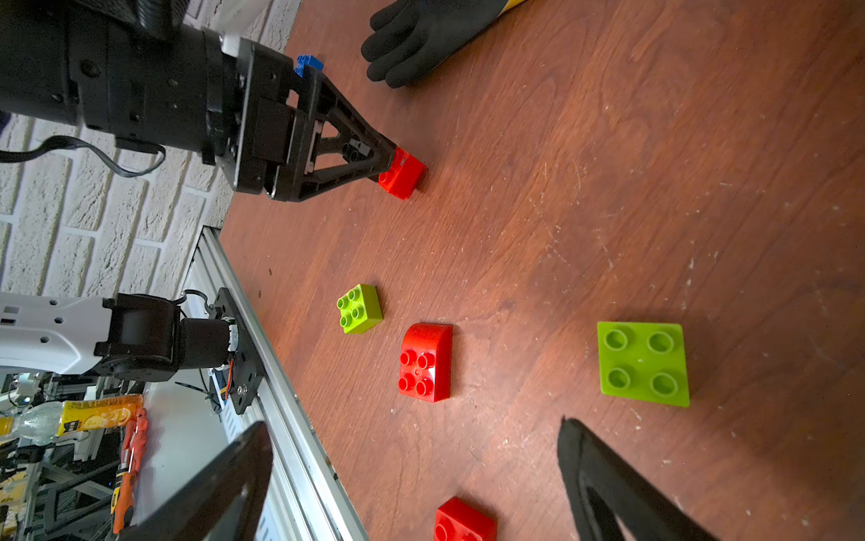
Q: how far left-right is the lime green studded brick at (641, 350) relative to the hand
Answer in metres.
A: 0.098 m to the right
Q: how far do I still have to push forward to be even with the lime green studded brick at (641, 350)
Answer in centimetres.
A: 4.2 cm
